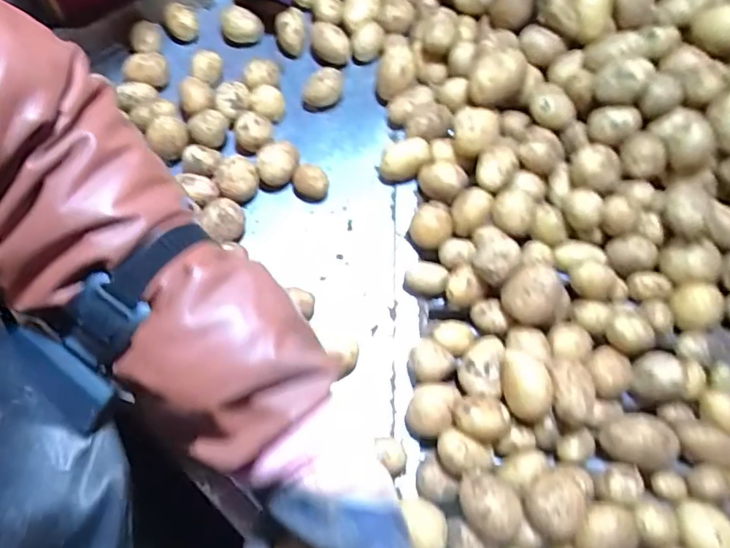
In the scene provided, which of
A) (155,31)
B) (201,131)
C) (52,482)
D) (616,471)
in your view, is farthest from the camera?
(155,31)

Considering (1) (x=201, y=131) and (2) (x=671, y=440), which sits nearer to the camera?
(2) (x=671, y=440)

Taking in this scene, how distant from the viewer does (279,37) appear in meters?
0.69

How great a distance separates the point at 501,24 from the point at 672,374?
0.44 meters

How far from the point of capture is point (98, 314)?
26.9 centimetres

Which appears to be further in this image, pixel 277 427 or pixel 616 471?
pixel 616 471

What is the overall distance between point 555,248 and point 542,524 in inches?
10.75

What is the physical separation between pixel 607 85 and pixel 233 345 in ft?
1.64

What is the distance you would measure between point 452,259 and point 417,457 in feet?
0.64

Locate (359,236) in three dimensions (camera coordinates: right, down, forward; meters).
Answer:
(-0.007, -0.042, 0.591)

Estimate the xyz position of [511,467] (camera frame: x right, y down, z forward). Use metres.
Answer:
(0.125, 0.167, 0.466)

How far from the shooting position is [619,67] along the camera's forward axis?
1.813 feet

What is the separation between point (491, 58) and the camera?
600 mm

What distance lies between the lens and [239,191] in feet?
1.93

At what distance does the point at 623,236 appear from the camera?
561mm

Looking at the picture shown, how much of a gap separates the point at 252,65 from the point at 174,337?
1.549ft

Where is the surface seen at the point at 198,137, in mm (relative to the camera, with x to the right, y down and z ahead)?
(-190, -156, 602)

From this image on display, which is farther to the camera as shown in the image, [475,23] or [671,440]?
[475,23]

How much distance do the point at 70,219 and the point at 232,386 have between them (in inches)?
4.58

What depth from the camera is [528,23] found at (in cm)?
63.5

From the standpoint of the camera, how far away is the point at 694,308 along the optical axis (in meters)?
0.54

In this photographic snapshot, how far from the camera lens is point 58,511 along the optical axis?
235 millimetres

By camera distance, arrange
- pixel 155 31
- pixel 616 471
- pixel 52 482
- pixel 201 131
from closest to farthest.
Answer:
pixel 52 482, pixel 616 471, pixel 201 131, pixel 155 31
